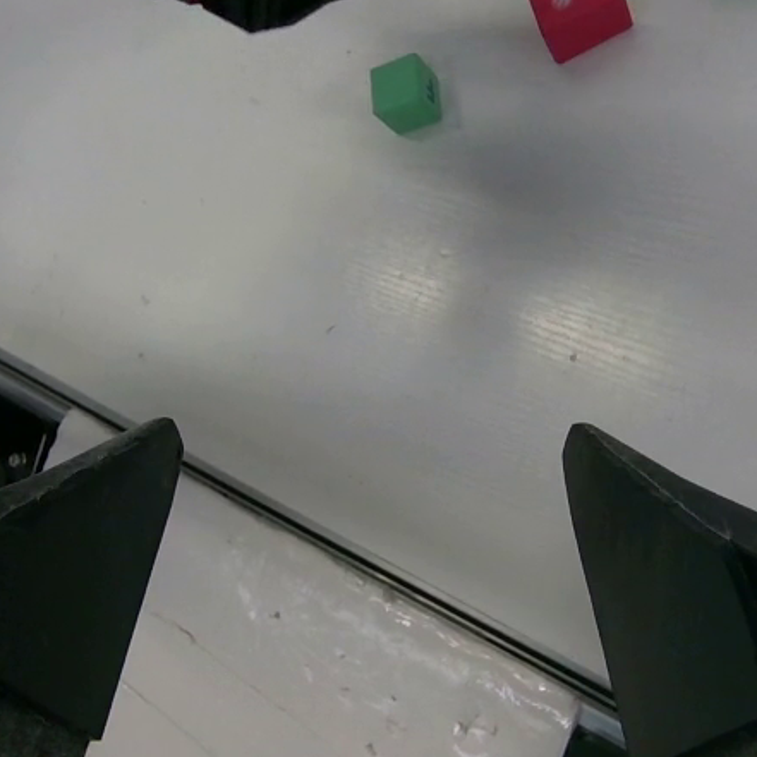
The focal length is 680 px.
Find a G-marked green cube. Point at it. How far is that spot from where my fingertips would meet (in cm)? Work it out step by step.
Where the fingertips would meet: pixel (368, 437), depth: about 14.9 cm
G-marked green cube: pixel (404, 84), depth: about 36.9 cm
Forward = object depth - fingertip depth = 36.9 - 14.9 = 22.0 cm
Right of the fingertips: about 1.1 cm
Down from the fingertips: about -16.5 cm
Straight-line distance = sqrt(forward^2 + right^2 + down^2) = sqrt(22.0^2 + 1.1^2 + (-16.5)^2) = 27.5 cm
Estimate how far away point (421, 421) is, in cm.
36.8
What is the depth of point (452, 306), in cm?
36.8
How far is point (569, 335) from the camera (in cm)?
33.6
